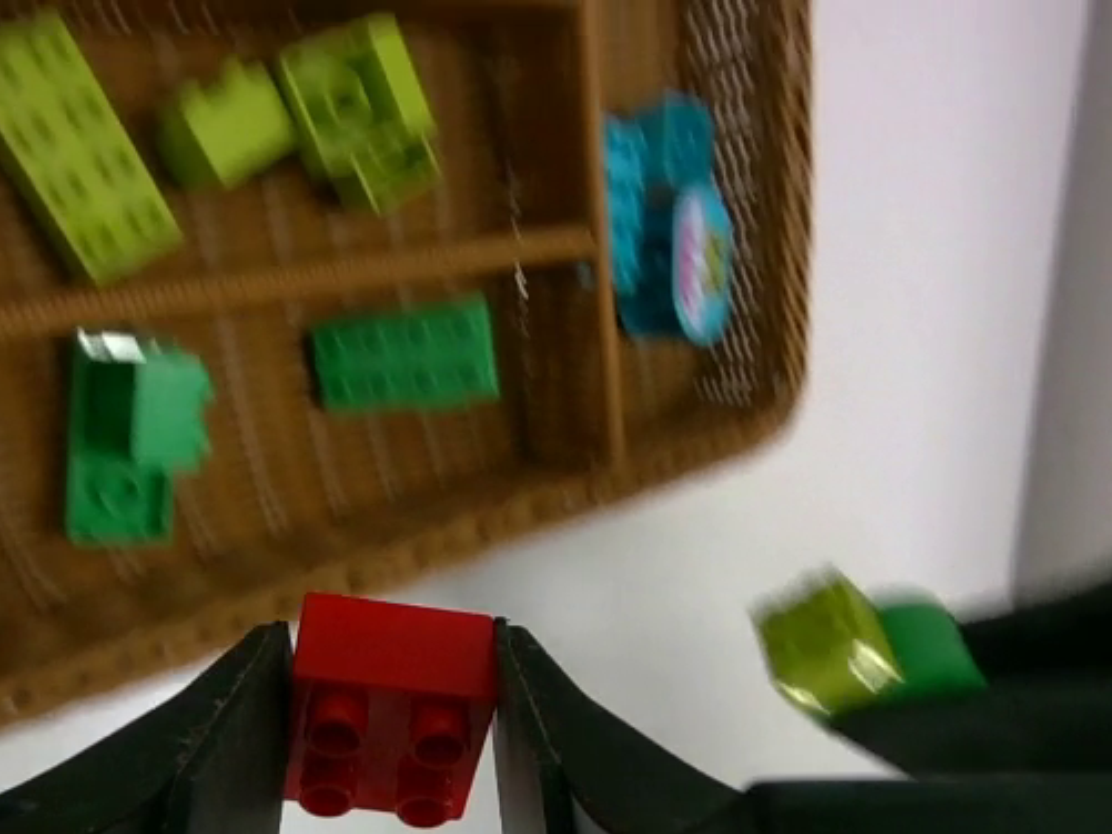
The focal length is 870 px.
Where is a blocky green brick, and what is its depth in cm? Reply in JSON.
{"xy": [34, 94], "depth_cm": 23.7}
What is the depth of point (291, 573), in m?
0.283
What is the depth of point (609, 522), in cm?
43.4
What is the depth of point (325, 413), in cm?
32.9
